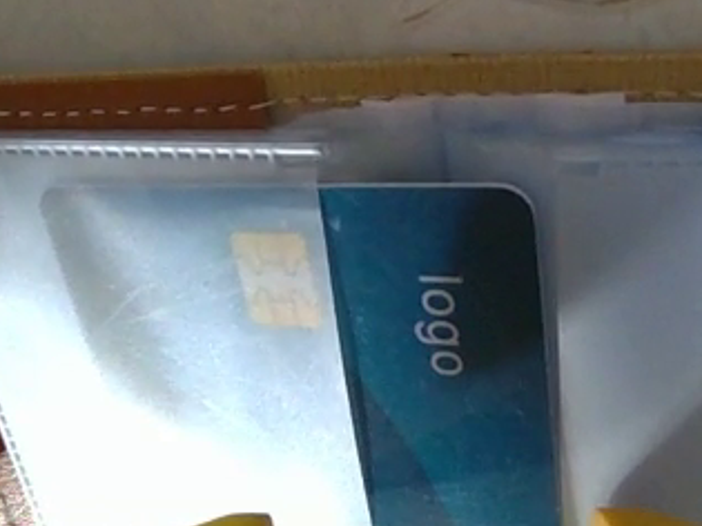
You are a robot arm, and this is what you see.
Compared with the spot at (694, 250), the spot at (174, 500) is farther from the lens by 0.043 metres.
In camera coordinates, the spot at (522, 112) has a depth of 0.079 metres.
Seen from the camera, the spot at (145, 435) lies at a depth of 0.113 metres.
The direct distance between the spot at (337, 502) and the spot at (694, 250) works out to 0.052 metres.
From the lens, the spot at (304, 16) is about 0.086 metres away.
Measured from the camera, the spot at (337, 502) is 0.104 metres away.
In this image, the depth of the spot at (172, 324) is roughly 0.102 metres.
